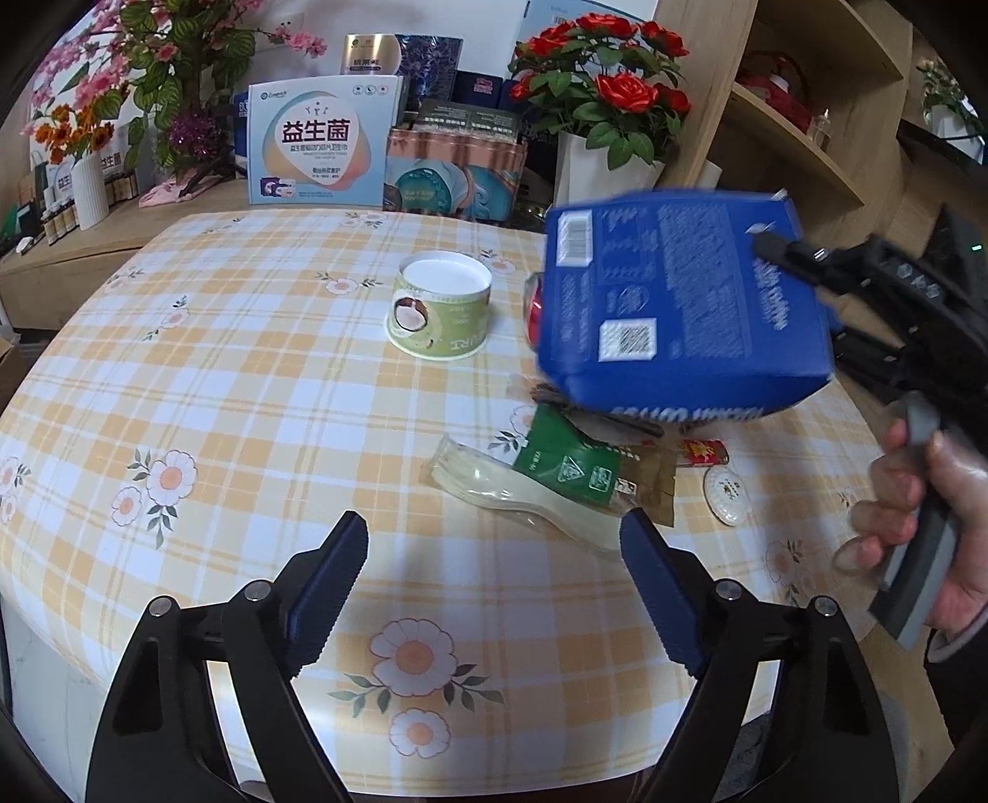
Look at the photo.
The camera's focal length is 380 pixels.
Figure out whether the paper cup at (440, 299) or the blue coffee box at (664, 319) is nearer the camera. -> The blue coffee box.
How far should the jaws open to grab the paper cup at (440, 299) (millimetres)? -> Around 74 millimetres.
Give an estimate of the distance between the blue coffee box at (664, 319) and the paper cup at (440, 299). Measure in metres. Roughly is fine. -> Around 0.15 metres.
